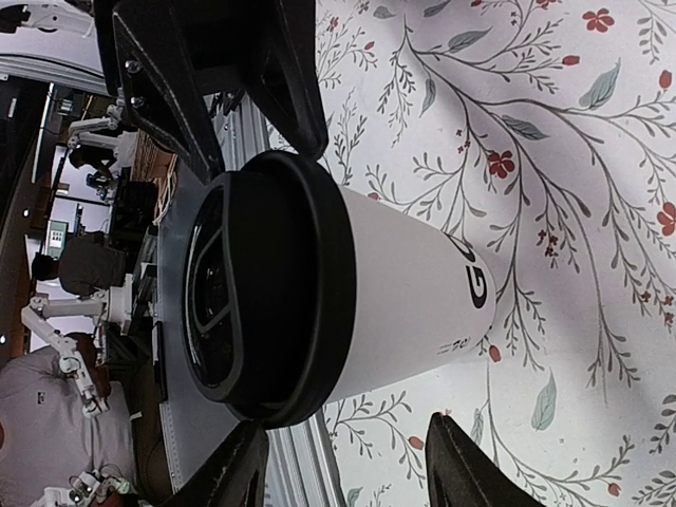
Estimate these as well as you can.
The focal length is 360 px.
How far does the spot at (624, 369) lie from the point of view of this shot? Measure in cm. The depth is 10.6 cm.
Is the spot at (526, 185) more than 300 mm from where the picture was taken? no
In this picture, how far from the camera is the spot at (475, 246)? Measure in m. The depth is 0.171 m.
